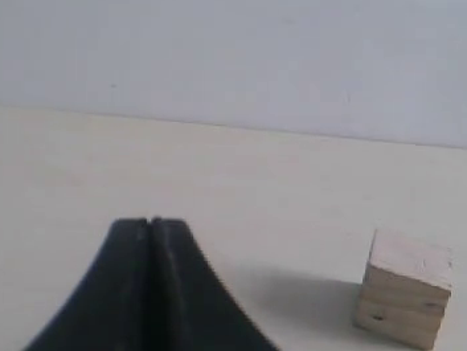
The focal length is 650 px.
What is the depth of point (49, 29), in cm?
66.3
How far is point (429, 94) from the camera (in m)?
0.69
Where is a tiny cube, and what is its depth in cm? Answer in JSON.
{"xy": [405, 292], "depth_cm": 41.7}
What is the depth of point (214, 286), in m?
0.09
